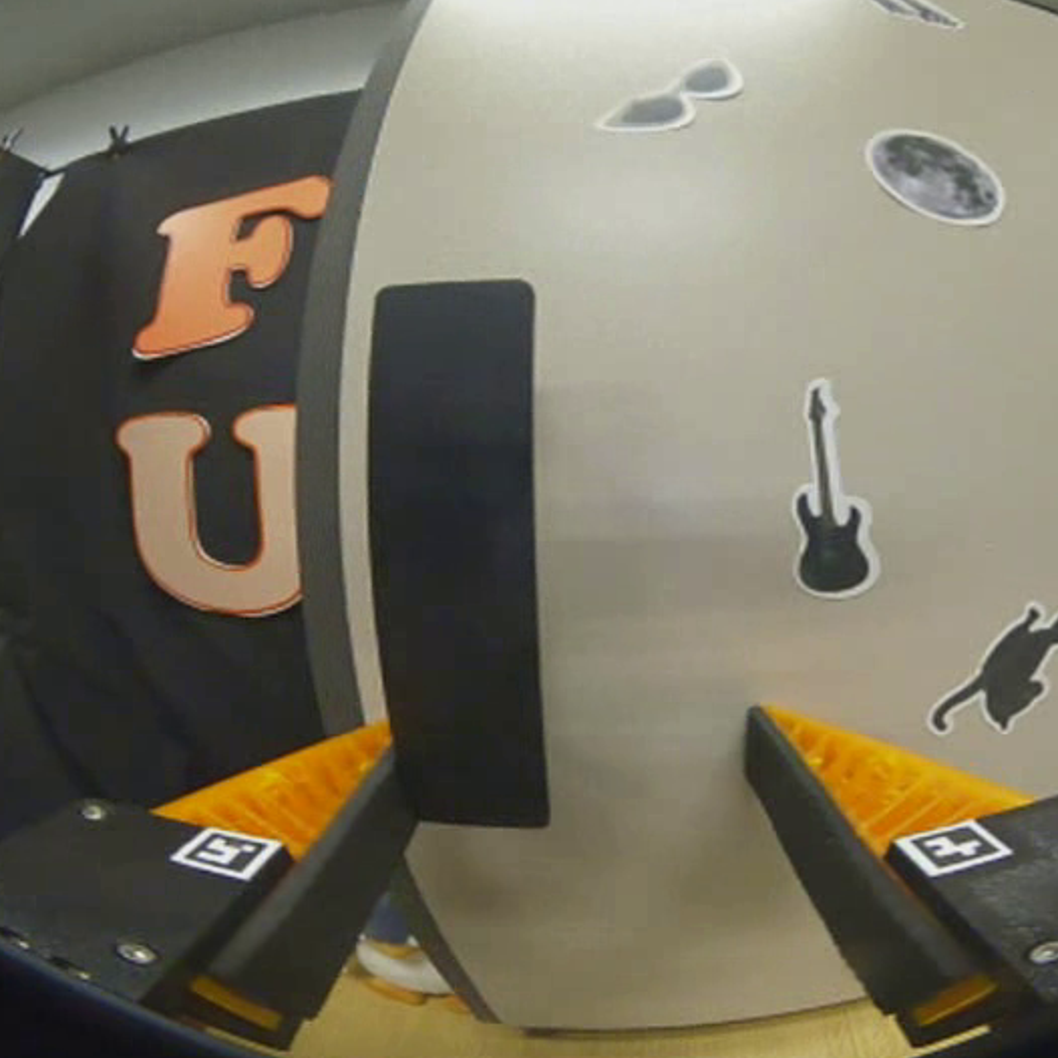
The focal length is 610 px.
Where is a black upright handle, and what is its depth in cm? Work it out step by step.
Pixel: (461, 554)
Edges: (370, 558), (533, 553)
Apparent size = sqrt((533 - 370)**2 + (558 - 553)**2) = 163 px
Physical size ~ 3.3 cm
Distance from the camera = focal length * physical size / apparent size = 610 * 3.3 / 163 = 12.3 cm
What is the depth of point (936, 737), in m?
0.17
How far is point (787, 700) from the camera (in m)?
0.17
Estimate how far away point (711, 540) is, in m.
0.17
